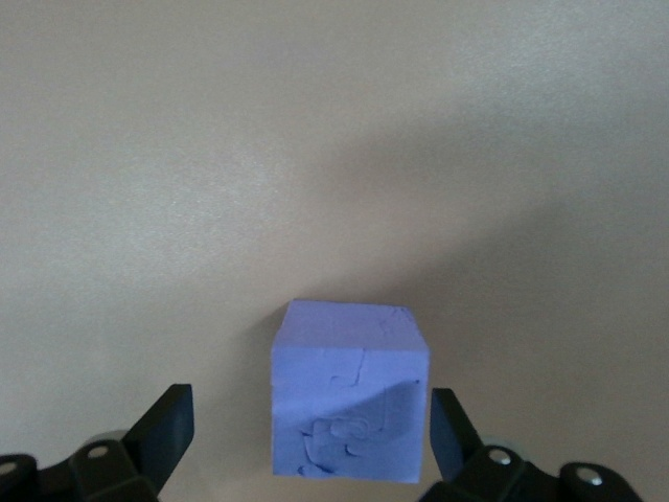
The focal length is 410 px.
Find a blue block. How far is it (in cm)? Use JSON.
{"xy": [349, 361], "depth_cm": 15.9}
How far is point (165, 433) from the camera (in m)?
0.127
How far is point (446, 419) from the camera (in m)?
0.128
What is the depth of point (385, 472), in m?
0.167
